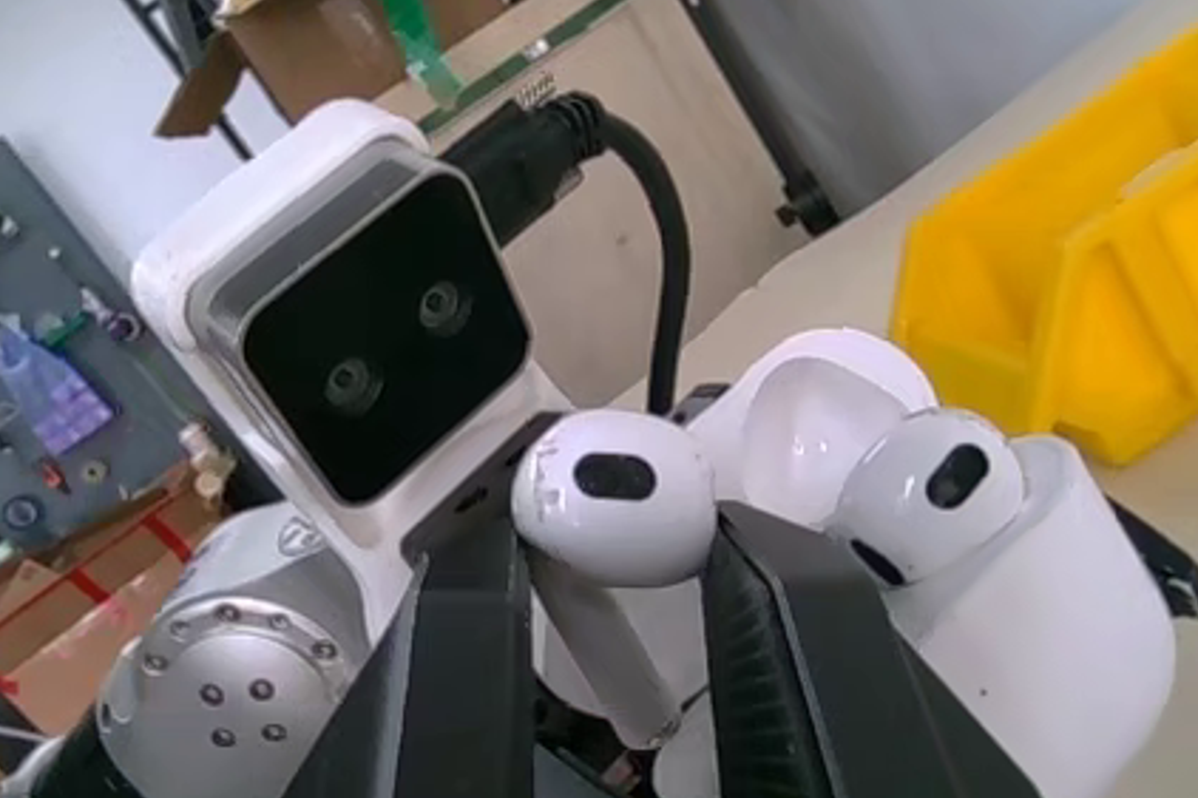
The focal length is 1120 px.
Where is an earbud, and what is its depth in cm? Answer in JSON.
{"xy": [611, 498], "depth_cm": 9.4}
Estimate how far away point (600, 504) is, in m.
0.09
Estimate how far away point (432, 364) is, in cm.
15.5
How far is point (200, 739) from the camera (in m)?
0.24
